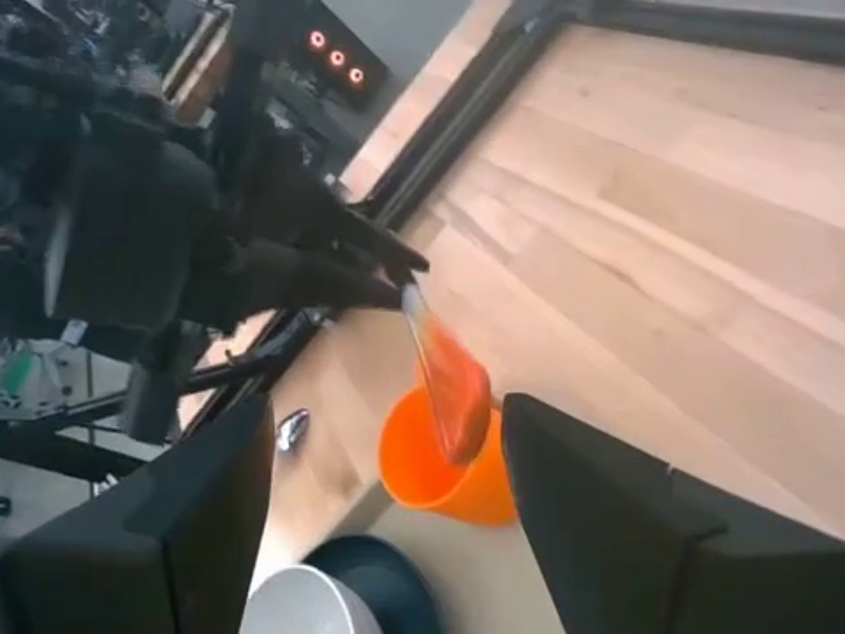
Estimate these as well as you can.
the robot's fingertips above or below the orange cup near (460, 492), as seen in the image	Above
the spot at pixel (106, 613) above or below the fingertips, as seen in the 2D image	Below
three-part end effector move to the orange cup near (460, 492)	Right by 64 mm; down by 176 mm; forward by 200 mm
